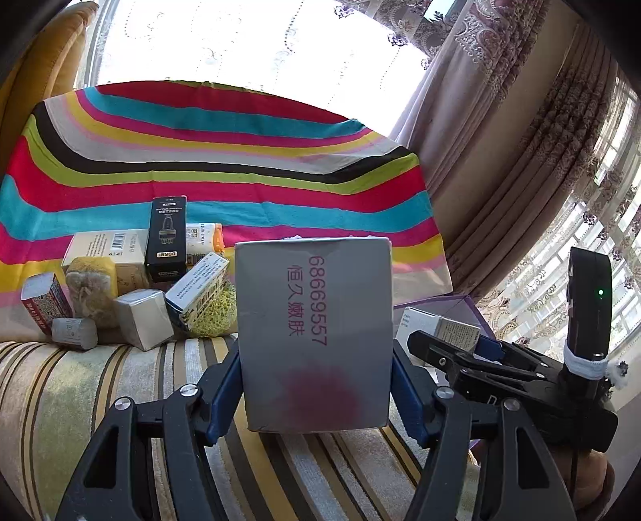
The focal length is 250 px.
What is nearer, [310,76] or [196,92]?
[196,92]

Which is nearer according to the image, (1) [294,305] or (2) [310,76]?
(1) [294,305]

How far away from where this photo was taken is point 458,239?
1018mm

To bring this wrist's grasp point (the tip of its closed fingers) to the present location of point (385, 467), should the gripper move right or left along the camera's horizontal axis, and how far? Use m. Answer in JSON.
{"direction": "right", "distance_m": 0.039}

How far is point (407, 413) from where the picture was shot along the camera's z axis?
0.247 feet

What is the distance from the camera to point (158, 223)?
0.659ft

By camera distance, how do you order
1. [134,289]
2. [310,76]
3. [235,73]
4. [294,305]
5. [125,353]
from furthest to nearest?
[310,76], [235,73], [134,289], [125,353], [294,305]

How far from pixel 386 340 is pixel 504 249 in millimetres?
1038

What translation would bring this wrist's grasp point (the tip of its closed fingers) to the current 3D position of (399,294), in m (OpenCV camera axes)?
(0.133, -0.007, 0.249)

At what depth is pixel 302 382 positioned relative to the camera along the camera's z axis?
0.310 ft

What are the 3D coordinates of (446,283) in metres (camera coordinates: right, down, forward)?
(0.269, 0.014, 0.463)

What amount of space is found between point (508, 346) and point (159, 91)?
807 mm

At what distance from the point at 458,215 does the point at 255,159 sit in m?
0.890

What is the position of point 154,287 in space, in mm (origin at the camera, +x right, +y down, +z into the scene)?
(-159, 10, 206)

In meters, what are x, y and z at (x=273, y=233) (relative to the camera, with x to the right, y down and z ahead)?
(-0.063, -0.065, 0.355)

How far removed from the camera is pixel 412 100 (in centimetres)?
55.8

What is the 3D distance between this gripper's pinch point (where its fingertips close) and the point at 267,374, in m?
0.041

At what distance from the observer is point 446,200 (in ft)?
2.668

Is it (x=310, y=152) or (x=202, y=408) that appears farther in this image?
(x=310, y=152)

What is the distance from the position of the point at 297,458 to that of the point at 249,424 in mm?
32

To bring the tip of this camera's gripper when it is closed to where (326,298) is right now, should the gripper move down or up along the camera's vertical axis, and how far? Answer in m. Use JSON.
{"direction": "up", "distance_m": 0.026}

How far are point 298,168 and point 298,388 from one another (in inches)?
21.95

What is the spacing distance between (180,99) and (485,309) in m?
1.490

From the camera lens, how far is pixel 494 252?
840mm

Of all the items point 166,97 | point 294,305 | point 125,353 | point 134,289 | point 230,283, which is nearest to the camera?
point 294,305

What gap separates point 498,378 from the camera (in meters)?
0.099

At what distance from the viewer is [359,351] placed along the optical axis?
0.095 meters
